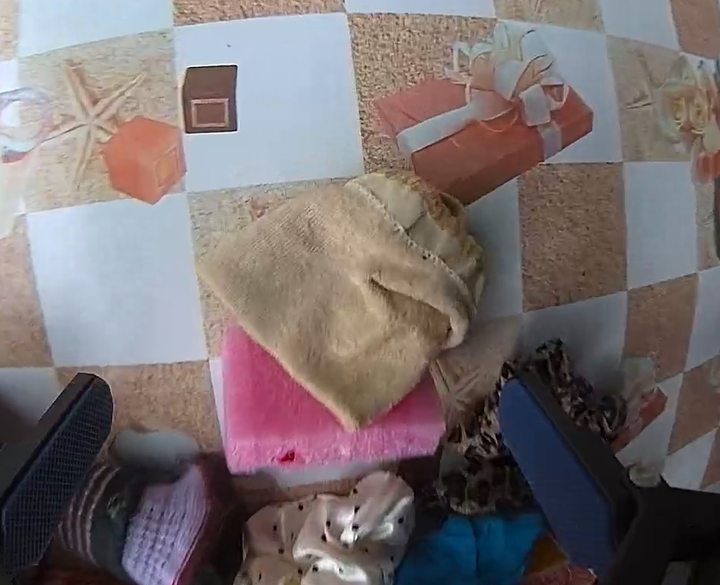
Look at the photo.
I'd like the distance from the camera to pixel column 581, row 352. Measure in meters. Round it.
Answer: 0.21
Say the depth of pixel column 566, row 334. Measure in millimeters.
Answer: 202
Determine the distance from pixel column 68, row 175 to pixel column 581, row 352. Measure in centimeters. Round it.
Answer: 24
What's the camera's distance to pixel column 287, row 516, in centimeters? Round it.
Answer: 18
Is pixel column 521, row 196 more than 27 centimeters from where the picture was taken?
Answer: No
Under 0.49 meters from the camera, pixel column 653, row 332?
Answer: Yes
